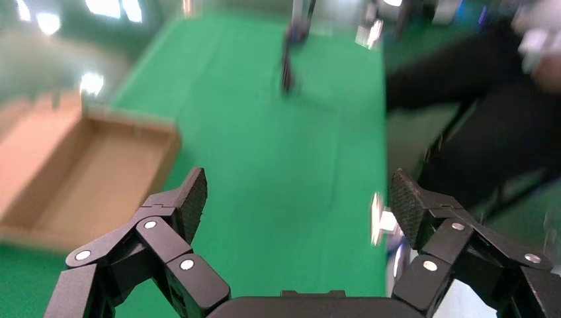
Q1. Using depth, how far is the surface at x=325, y=248 from the surface at x=272, y=108?
A1. The estimated distance from the surface at x=272, y=108 to the surface at x=325, y=248 is 34.9 cm.

Q2. whats closer to the camera the surface at x=179, y=224 or the surface at x=308, y=306
A2. From the camera's viewpoint, the closer of the surface at x=179, y=224 and the surface at x=308, y=306 is the surface at x=308, y=306.

Q3. How much further from the lens than the surface at x=421, y=303 is the surface at x=266, y=167?
A3. How much farther the surface at x=266, y=167 is than the surface at x=421, y=303 from the camera: 53.2 cm.

